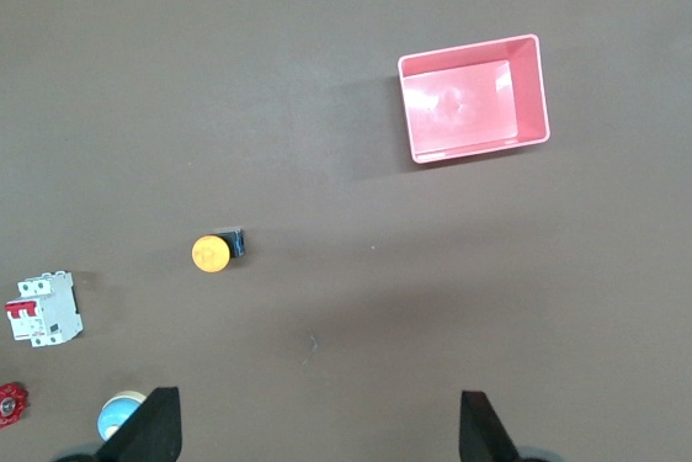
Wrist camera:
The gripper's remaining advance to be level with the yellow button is 13.0 in.
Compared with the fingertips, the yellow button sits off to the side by 5.4 in to the left.
